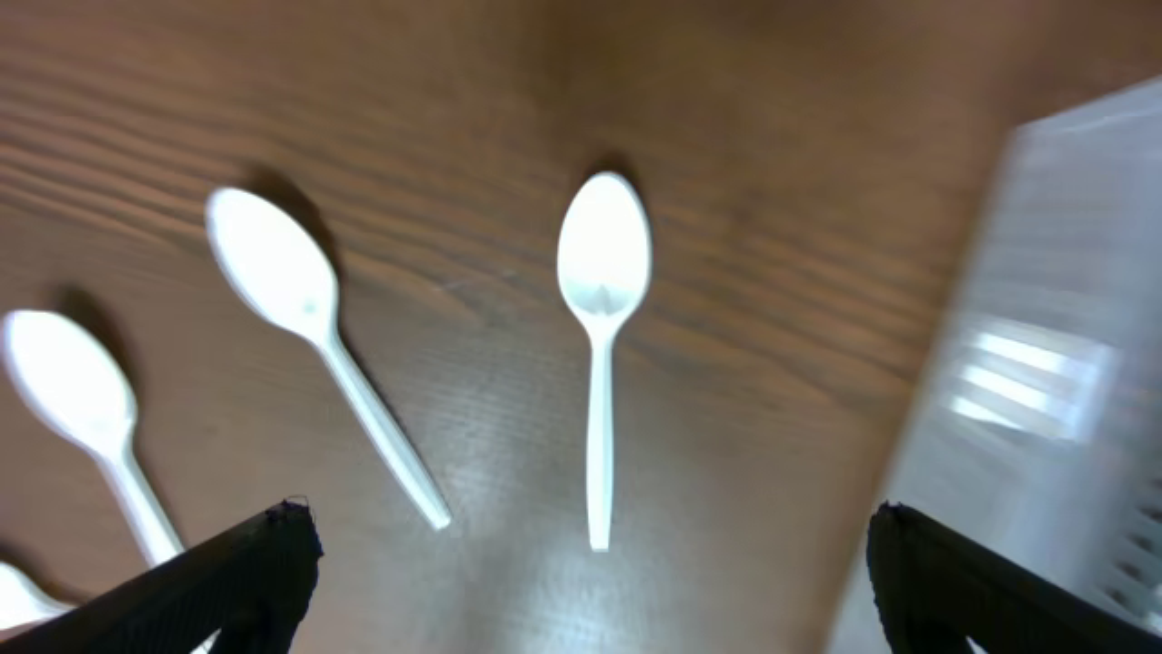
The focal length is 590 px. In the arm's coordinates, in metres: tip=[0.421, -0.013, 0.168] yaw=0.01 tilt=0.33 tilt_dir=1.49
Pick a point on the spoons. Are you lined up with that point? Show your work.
Spoons: pixel (603, 311)
Spot straight below the gripper: (573, 356)
Gap right in the image ~ 0.012 m
Gap up in the image ~ 0.021 m
Image right, in the arm's axes = (cos(yaw), sin(yaw)) = (cos(0.01), sin(0.01)) = (1.000, 0.010)
Image up, in the arm's axes = (-sin(yaw), cos(yaw)) = (-0.010, 1.000)
Move = gap right * image right + gap up * image up = 0.012 * (1.000, 0.010) + 0.021 * (-0.010, 1.000) = (0.012, 0.021) m
New position = tip + move = (0.421, -0.013) + (0.012, 0.021) = (0.433, 0.008) m
Length of the move = sqrt(0.012**2 + 0.021**2) = 0.024 m
Lined up (within 0.02 m)? 0.024 >= 0.02, so no
